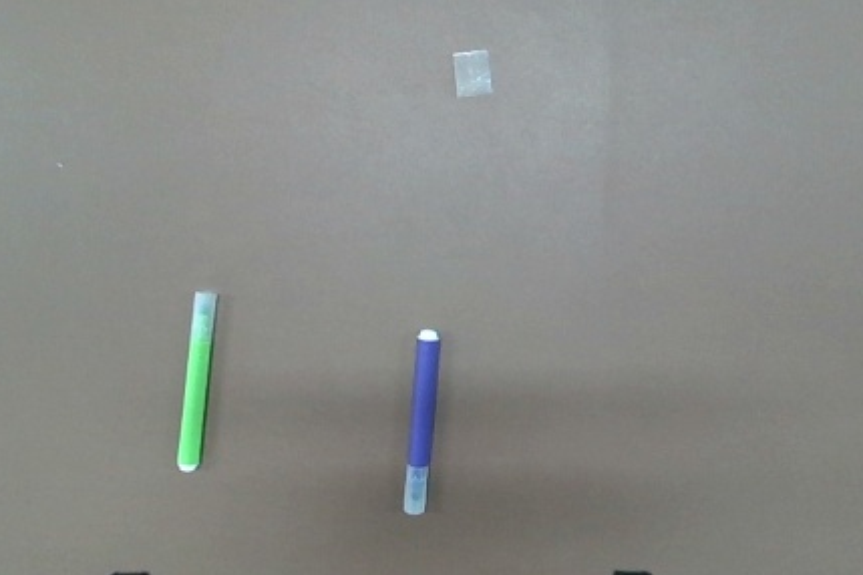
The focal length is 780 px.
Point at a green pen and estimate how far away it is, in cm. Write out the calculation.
Position in the image: (194, 380)
Endpoints: (188, 472), (206, 292)
Size in pixels = sqrt((206 - 188)^2 + (472 - 292)^2) = 181 px
Physical size ≈ 13.3 cm
Distance = focal length * physical size / size in pixels = 780 * 13.3 / 181 = 57.3 cm
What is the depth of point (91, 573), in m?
0.588
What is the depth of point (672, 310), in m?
0.532
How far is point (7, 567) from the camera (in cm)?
59.4
